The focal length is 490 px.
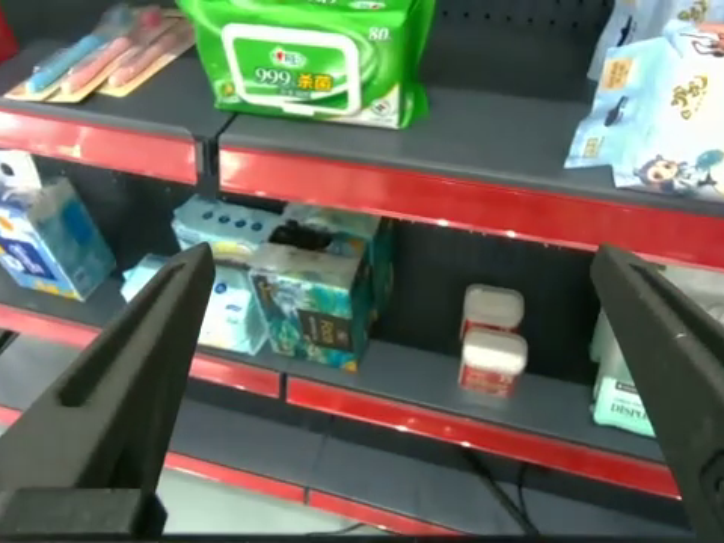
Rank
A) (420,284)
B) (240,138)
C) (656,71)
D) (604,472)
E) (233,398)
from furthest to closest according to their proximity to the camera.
(233,398) > (420,284) > (604,472) > (240,138) > (656,71)

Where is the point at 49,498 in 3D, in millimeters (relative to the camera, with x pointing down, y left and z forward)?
(30, 41, 64)

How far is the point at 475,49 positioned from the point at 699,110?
28.5cm

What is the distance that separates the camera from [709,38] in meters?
0.310

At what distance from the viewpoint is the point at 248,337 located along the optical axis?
68.6 cm

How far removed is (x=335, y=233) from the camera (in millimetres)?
634

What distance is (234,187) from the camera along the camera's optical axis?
0.436m

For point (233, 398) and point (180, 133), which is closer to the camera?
point (180, 133)

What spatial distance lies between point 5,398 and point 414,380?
91.9cm

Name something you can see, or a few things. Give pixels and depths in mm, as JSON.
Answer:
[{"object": "green wipes pack", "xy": [314, 58], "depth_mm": 392}]

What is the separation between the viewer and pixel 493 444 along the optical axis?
2.132 feet

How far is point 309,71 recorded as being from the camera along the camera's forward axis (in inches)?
15.82

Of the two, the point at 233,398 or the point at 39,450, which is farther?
the point at 233,398

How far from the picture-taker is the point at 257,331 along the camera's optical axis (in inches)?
27.49

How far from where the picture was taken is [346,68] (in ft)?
1.291

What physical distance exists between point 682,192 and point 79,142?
1.684 feet

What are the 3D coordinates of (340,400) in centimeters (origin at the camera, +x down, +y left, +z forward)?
(18.0, 2.8, 68.2)

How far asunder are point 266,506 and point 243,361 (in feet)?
1.802
